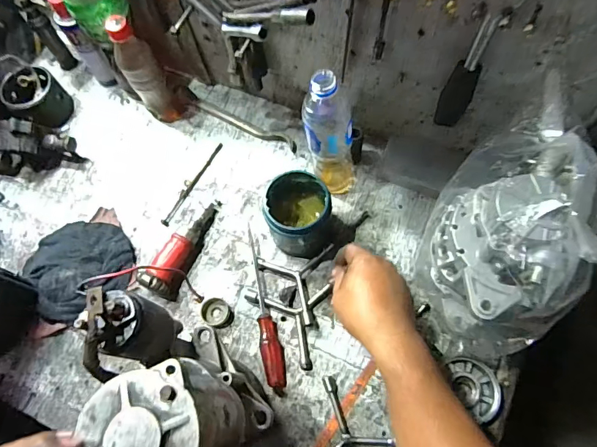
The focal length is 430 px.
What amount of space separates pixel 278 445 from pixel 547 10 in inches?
21.72

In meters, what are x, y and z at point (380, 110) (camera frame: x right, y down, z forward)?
(0.119, -0.164, 0.623)

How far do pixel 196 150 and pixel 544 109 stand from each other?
0.500 meters

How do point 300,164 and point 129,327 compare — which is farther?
point 300,164

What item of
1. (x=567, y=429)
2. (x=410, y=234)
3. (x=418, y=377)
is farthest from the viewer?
(x=567, y=429)

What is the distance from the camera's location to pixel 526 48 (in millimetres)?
438

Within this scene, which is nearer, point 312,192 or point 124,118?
point 312,192

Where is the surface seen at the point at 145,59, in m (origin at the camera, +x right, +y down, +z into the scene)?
(-0.226, -0.242, 0.632)

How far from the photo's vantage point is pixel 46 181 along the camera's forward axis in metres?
0.712

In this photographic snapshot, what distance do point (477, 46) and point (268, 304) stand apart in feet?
1.335

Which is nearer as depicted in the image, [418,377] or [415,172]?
[418,377]

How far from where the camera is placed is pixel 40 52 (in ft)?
2.700

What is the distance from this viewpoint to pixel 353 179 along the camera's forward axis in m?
0.670

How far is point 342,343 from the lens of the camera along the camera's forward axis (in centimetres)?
58.4

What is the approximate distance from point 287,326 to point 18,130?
1.658ft

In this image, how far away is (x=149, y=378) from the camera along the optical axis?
27.2 centimetres

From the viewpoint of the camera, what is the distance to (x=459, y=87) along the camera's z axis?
48.9cm

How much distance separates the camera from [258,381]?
0.567 meters

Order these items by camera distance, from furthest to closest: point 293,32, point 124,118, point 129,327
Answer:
point 124,118
point 293,32
point 129,327

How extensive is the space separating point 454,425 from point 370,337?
0.107 meters

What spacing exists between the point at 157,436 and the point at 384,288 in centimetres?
27.9

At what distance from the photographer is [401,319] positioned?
445 mm

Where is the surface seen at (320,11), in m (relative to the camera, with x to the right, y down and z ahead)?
(0.026, -0.254, 0.515)
